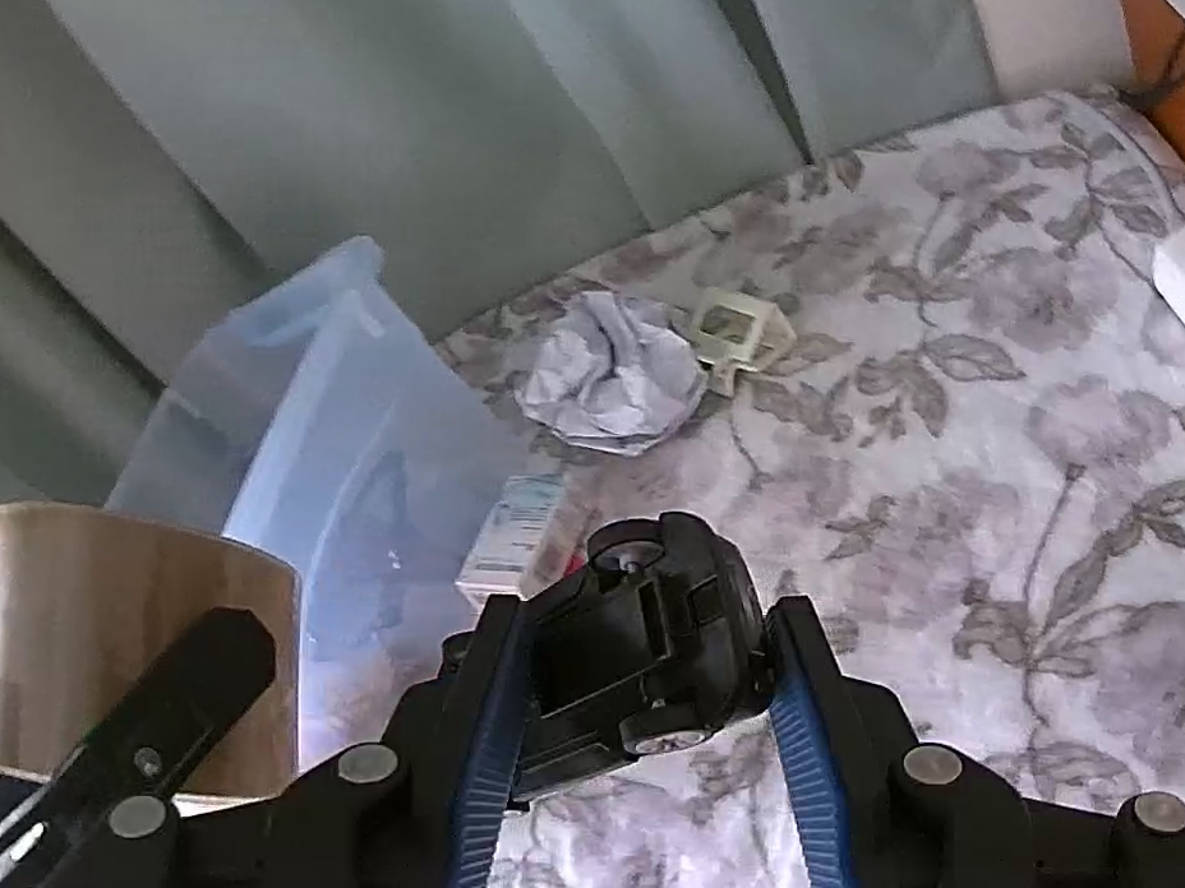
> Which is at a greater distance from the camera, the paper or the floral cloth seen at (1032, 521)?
paper
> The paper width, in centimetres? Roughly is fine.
8
